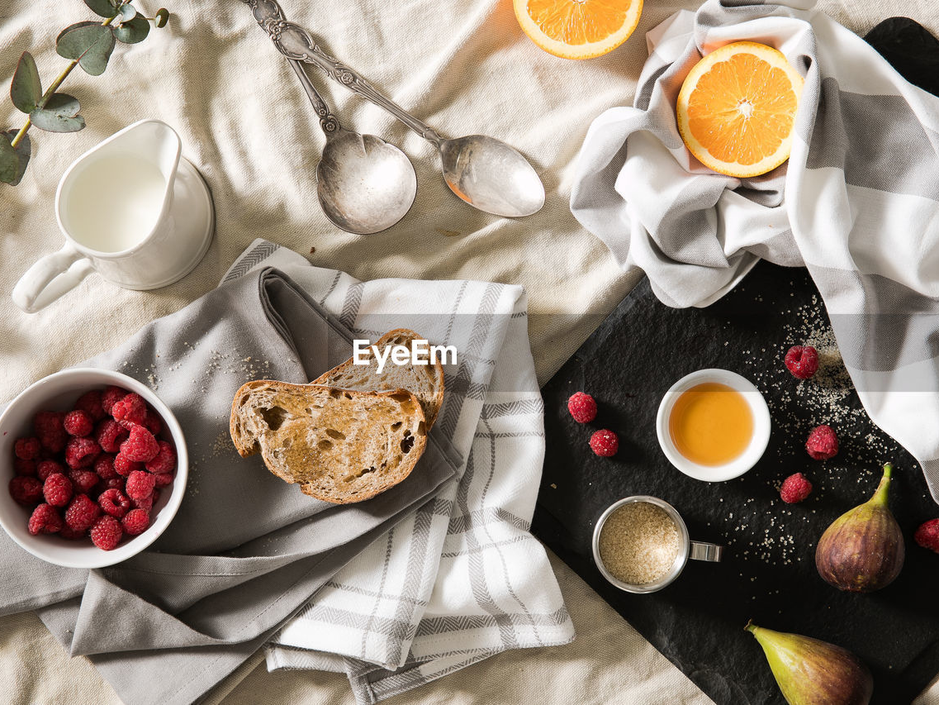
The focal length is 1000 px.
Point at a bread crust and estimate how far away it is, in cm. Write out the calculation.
Position in the image: (329, 437)
Edge pixels: (230, 421), (422, 452)
Size in pixels = √((422 - 230)² + (452 - 421)²) = 194 px
True size ≈ 11.7 cm
Distance = focal length · true size / size in pixels = 1000 · 11.7 / 194 = 60.3 cm
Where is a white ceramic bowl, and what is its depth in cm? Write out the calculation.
Position in the image: (21, 426)
Edge pixels: (32, 384), (120, 560)
Size in pixels = √((120 - 32)² + (560 - 384)²) = 197 px
True size ≈ 11.0 cm
Distance = focal length · true size / size in pixels = 1000 · 11.0 / 197 = 55.8 cm
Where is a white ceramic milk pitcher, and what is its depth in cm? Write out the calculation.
Position in the image: (125, 217)
Edge pixels: (21, 308), (187, 160)
Size in pixels = √((187 - 21)² + (308 - 160)²) = 222 px
True size ≈ 13.1 cm
Distance = focal length · true size / size in pixels = 1000 · 13.1 / 222 = 59.0 cm
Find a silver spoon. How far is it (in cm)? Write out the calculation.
Position in the image: (358, 173)
Edge pixels: (289, 59), (391, 225)
Size in pixels = √((391 - 289)² + (225 - 59)²) = 195 px
True size ≈ 12.2 cm
Distance = focal length · true size / size in pixels = 1000 · 12.2 / 195 = 62.6 cm
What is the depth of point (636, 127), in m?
0.60
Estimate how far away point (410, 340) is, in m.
0.62
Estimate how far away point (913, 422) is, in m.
0.60
